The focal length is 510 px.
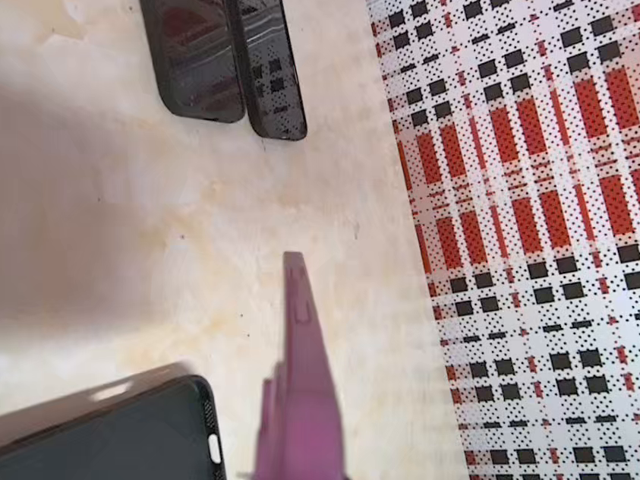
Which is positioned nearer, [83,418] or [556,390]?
[83,418]

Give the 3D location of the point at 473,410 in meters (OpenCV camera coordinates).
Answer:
(0.207, 0.215, 0.720)

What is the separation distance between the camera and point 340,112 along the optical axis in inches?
20.52

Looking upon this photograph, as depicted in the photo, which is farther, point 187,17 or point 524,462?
point 524,462

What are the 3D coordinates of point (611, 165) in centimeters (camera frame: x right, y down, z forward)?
(34.8, -8.4, 63.1)

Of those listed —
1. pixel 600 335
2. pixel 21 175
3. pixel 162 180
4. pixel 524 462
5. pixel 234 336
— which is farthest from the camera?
pixel 524 462

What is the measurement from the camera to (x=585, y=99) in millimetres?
638

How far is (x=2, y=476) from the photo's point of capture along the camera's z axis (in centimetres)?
16.9

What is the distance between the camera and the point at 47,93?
211mm

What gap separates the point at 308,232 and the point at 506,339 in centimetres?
40.8

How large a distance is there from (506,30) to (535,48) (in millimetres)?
43

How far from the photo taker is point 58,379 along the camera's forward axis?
0.20 meters

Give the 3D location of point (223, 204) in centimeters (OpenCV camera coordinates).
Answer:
(-5.9, -2.1, 31.0)

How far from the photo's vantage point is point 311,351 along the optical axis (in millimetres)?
96

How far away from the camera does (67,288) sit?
206 mm

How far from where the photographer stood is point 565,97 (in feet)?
2.12

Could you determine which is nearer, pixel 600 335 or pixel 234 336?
pixel 234 336

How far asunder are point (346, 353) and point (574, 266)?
37.8 centimetres

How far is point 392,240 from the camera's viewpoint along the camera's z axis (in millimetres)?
586

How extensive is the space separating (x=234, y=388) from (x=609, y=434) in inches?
21.98

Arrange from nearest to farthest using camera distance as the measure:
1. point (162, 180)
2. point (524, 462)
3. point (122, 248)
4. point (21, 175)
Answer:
1. point (21, 175)
2. point (122, 248)
3. point (162, 180)
4. point (524, 462)

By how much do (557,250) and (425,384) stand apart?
0.24 m

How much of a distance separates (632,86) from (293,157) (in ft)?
1.49
